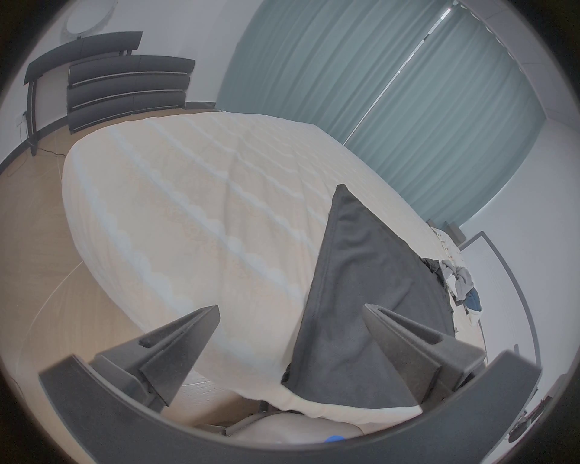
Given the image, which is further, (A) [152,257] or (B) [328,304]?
(B) [328,304]

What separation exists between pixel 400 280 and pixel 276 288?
273mm

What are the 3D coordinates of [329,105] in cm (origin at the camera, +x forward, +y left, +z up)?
(121.5, -39.4, 121.9)

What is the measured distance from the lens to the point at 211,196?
179 mm

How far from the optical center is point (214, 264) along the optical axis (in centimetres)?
13.5

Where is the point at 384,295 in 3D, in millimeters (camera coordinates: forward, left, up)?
(219, -155, -103)

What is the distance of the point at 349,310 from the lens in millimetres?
170

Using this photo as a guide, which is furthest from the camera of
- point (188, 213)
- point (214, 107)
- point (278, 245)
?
point (214, 107)

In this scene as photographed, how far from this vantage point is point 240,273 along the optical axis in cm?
14.3

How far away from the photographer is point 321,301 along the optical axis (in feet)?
0.535

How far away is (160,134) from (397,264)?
534 millimetres

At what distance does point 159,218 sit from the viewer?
129 millimetres

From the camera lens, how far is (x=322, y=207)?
0.300m

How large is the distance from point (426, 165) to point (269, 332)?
1.896 meters

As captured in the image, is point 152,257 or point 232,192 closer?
point 152,257

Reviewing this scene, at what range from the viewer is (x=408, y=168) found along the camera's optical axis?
4.130ft

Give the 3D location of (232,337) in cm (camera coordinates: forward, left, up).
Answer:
(10.8, 4.5, -8.5)

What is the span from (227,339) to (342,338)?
0.115 metres

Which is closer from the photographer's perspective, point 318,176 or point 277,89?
point 318,176

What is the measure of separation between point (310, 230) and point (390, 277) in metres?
0.184

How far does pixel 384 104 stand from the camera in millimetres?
1027

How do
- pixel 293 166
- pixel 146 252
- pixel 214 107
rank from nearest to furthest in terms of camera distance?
pixel 146 252, pixel 293 166, pixel 214 107

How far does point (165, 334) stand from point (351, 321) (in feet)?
0.589
